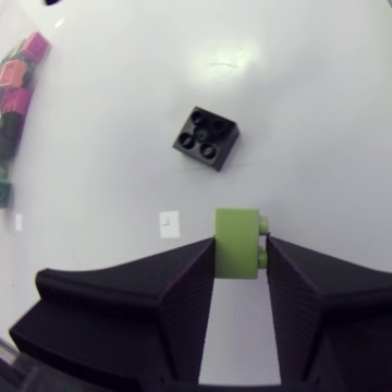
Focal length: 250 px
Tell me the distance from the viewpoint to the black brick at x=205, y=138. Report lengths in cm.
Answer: 15.3
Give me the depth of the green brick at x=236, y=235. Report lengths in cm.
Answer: 10.5
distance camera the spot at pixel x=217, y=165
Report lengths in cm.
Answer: 15.6
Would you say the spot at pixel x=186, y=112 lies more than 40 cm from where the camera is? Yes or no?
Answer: no
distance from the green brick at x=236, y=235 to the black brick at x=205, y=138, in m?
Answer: 0.072
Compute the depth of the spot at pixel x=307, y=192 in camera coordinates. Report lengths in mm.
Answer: 148
